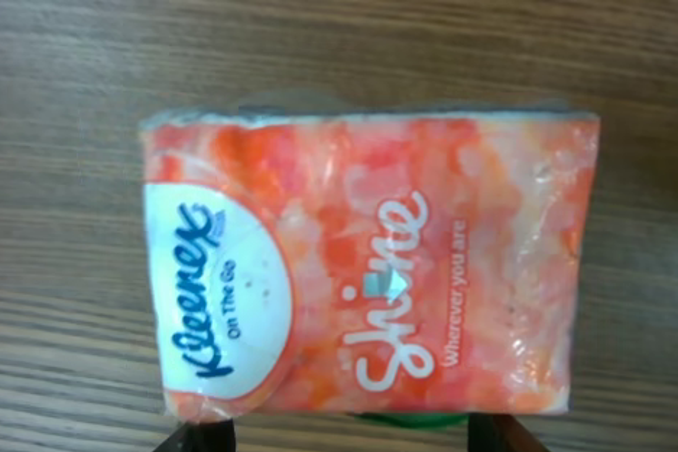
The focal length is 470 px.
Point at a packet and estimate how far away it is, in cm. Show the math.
Location: (365, 233)
Edges: (369, 113), (376, 410)
Apparent span = √((376 - 369)² + (410 - 113)²) = 297 px
True span ≈ 4.5 cm
Depth = focal length × true span / apparent span = 470 × 4.5 / 297 = 7.1 cm
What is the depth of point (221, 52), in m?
0.175
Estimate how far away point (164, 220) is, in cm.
6.7
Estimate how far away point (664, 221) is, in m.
0.185
